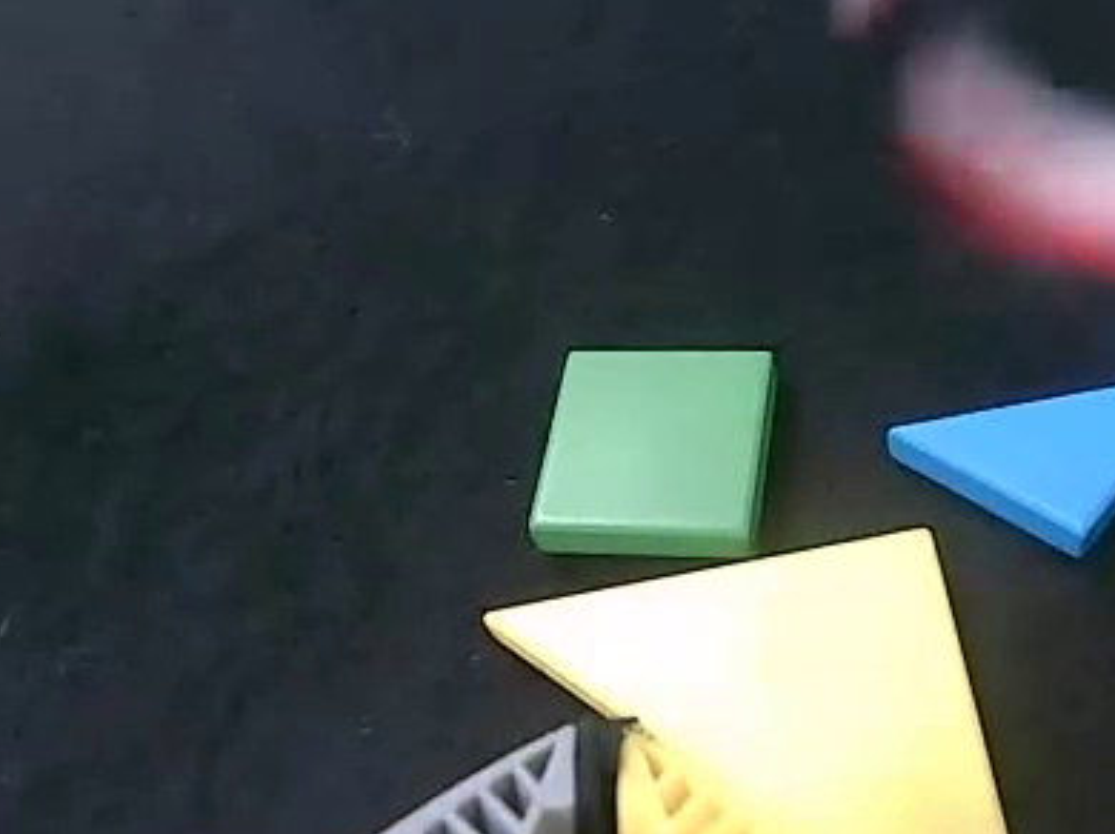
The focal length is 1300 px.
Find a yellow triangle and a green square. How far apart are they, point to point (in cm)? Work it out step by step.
Yellow triangle: at (804, 672), depth ≈ 17.6 cm
Green square: at (658, 444), depth ≈ 19.7 cm
Gap in the image plane ≈ 3.8 cm
Depth gap = 19.7 − 17.6 = 2.1 cm
Straight-line distance = √(gap in the image plane² + depth gap²) = √(3.8² + 2.1²) = 4.3 cm
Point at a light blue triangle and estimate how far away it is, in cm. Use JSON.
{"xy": [1050, 461], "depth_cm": 18.5}
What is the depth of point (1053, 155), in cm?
21.9
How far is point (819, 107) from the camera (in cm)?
23.6
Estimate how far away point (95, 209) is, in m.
0.26
